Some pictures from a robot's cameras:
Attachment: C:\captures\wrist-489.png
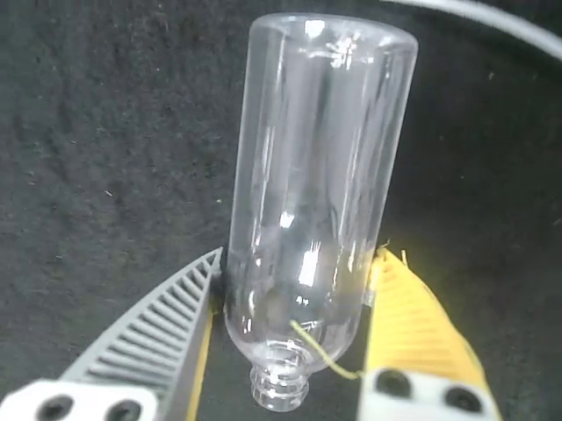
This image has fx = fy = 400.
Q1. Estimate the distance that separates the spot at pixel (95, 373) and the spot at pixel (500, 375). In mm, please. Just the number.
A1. 155

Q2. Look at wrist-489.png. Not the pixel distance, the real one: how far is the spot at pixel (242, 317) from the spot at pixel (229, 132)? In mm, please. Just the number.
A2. 69

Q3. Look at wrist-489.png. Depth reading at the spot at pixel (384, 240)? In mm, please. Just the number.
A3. 152

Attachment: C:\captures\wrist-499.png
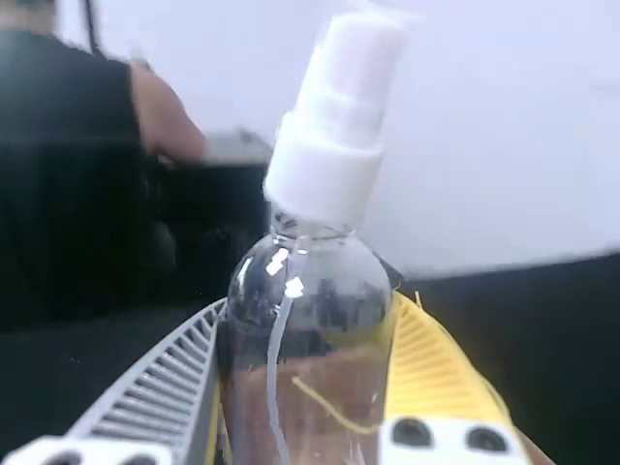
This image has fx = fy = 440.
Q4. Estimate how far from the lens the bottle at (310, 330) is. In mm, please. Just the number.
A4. 100

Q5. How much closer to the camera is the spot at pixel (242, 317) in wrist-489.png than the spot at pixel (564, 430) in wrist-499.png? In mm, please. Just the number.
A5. 212

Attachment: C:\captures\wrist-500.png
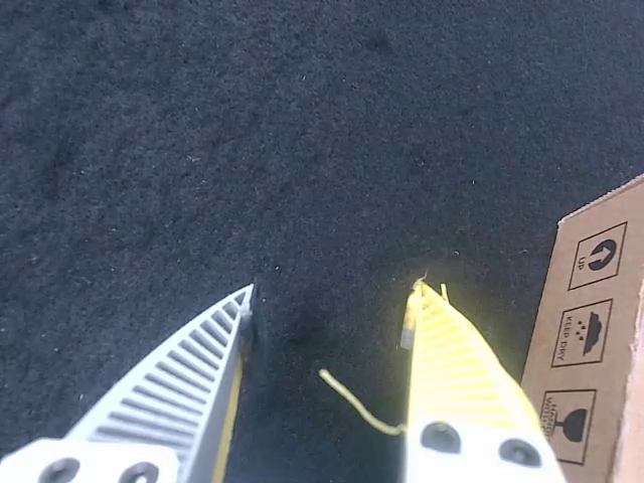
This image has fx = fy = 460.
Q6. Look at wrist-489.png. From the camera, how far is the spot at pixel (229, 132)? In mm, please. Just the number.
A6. 148

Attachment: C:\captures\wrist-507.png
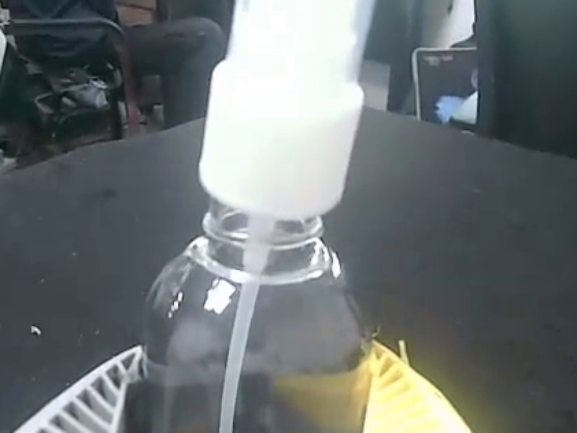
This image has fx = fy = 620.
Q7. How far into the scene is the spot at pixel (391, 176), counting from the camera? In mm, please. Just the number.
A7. 385

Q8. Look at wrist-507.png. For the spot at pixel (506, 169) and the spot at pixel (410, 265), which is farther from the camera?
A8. spot at pixel (506, 169)

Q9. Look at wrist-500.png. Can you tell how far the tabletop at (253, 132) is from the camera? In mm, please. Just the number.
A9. 188

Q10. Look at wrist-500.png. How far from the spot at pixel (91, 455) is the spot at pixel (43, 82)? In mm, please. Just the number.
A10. 158

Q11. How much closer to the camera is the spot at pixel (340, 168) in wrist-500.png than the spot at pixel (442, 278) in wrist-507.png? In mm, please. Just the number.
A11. 95

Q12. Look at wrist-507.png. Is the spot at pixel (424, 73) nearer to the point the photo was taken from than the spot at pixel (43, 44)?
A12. yes

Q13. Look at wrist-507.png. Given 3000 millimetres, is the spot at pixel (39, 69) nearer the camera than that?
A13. yes

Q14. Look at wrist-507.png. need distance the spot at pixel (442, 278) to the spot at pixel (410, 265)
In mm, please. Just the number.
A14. 16

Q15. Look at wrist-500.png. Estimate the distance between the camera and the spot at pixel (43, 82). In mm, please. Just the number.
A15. 179

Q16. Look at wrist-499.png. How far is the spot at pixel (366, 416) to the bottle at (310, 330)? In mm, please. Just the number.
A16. 27

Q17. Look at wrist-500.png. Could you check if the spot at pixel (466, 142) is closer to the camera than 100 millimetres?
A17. no

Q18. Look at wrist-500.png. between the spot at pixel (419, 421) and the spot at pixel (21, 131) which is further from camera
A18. spot at pixel (21, 131)

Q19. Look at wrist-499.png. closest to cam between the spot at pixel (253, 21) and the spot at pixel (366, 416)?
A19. spot at pixel (366, 416)

